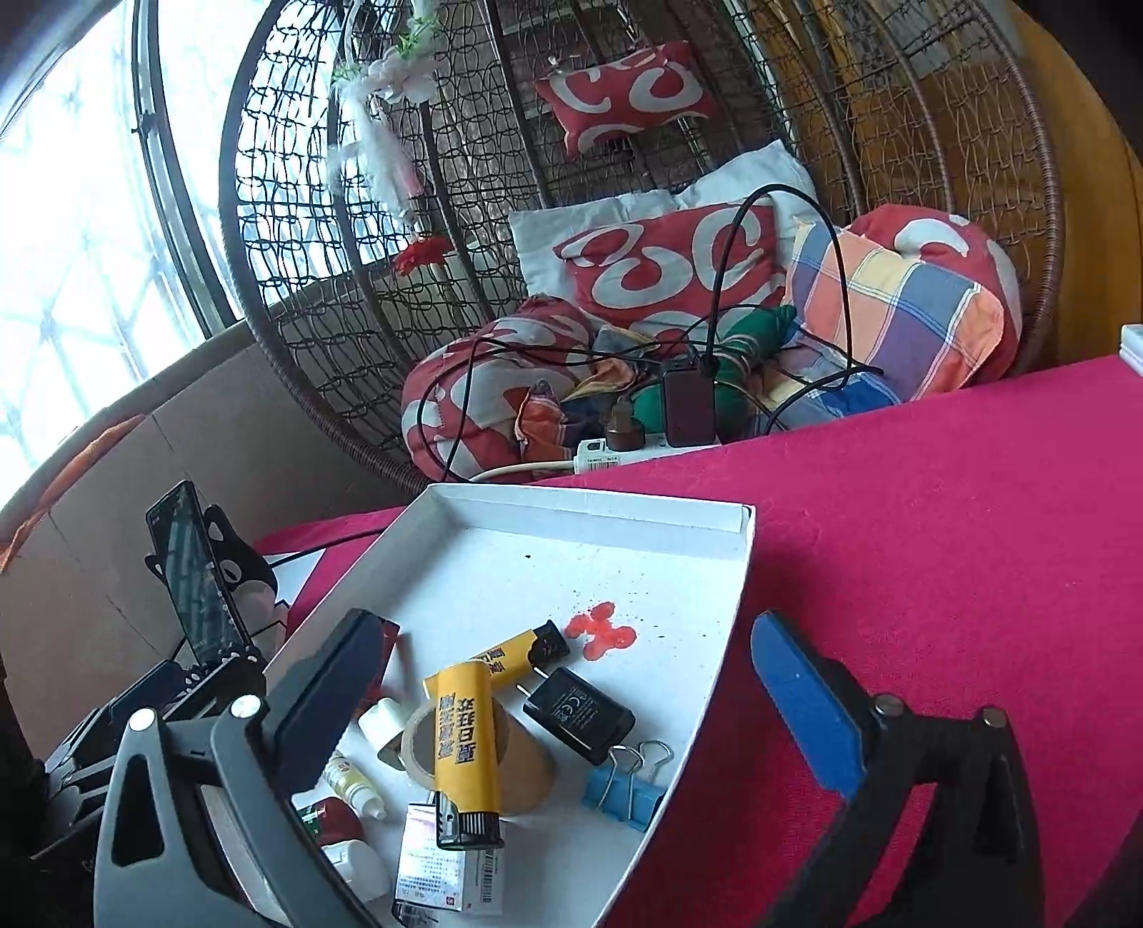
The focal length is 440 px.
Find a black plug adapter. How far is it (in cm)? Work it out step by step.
Position in the image: (688, 378)
Endpoints: (662, 402), (714, 401)
Apparent size = sqrt((714 - 662)^2 + (402 - 401)^2) = 52 px
Physical size ≈ 4.1 cm
Depth = focal length * physical size / apparent size = 440 * 4.1 / 52 = 34.7 cm
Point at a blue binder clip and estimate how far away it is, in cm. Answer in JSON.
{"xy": [629, 797], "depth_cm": 13.8}
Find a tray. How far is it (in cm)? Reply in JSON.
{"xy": [470, 568], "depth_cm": 30.4}
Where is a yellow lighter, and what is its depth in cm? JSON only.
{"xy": [466, 778], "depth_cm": 12.1}
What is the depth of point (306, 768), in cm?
6.1
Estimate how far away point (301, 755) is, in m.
0.061
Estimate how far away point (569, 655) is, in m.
0.220
